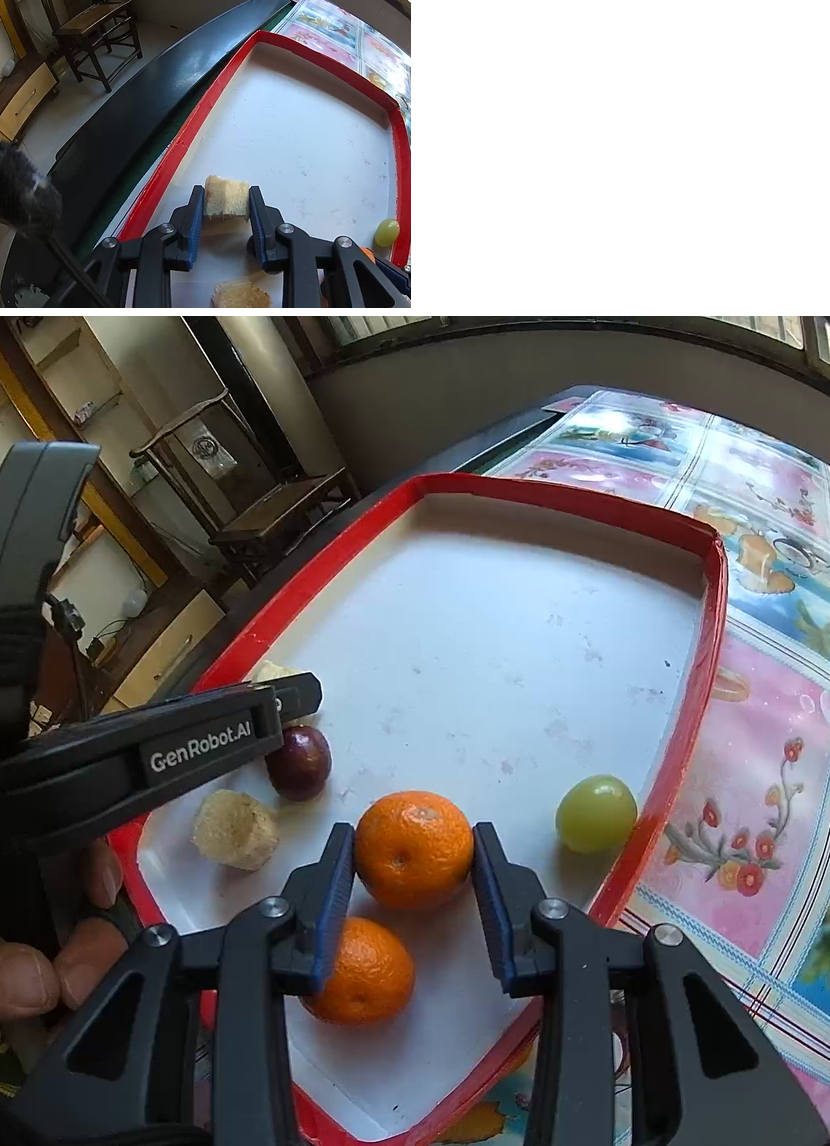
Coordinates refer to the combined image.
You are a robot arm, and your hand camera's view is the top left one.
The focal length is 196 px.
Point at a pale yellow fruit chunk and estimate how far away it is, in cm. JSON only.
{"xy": [225, 199], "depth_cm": 10.6}
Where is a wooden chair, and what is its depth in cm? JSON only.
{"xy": [96, 21], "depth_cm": 72.8}
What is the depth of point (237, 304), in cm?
7.6
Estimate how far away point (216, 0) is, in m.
1.122
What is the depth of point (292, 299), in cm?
4.3
